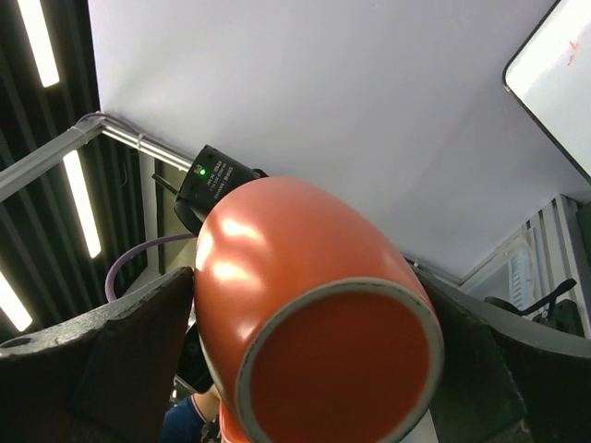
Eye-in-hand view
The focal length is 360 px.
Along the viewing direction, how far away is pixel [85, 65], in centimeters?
217.3 centimeters

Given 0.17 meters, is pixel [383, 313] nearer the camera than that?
yes

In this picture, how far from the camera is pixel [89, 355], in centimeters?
7.6 centimeters

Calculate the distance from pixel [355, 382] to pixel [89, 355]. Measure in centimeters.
6.3 centimeters

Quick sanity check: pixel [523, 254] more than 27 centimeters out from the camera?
yes

